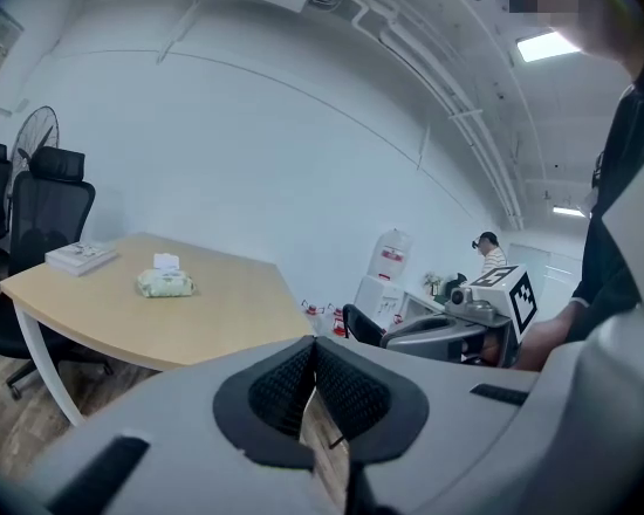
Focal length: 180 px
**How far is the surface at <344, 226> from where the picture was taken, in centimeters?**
151.4 centimeters from the camera.

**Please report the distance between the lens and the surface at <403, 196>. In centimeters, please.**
Maybe 172.6 centimeters.

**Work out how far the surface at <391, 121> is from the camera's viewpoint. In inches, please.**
Roughly 58.6 inches.

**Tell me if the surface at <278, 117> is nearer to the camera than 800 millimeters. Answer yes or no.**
no

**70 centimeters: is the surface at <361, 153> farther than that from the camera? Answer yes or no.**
yes

